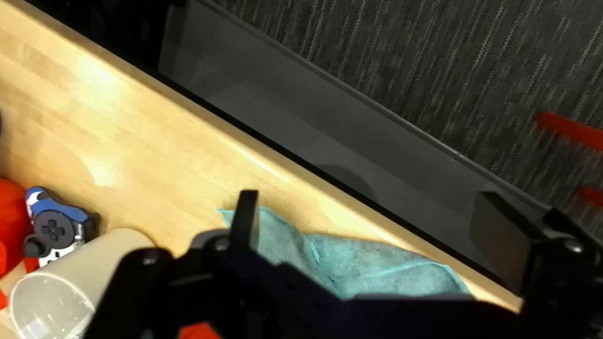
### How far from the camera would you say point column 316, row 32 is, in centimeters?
Point column 316, row 32 sits about 133.5 centimeters away.

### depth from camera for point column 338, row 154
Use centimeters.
145.6 centimeters, roughly.

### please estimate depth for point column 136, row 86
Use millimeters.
Its depth is about 401 millimeters.

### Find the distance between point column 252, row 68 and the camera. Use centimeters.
The camera is 141.9 centimeters from point column 252, row 68.

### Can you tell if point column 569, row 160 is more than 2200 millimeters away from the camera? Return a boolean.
false

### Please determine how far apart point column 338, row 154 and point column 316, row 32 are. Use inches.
17.3 inches

